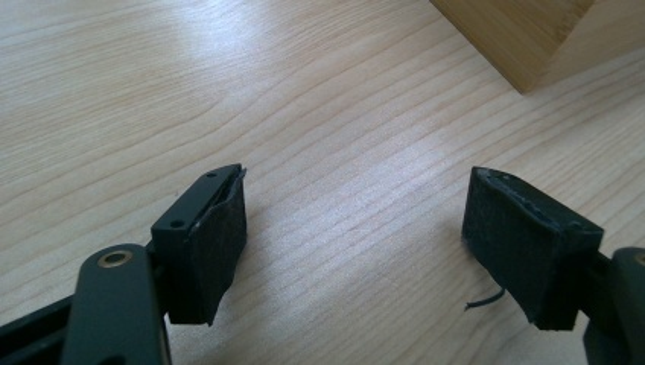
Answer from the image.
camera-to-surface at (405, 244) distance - 10.5 centimetres
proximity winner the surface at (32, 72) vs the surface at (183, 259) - the surface at (183, 259)
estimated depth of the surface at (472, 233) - 9.0 centimetres
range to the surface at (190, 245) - 6.2 centimetres
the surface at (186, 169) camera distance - 11.7 centimetres
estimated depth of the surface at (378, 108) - 12.9 centimetres
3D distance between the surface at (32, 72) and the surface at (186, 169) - 8.7 centimetres
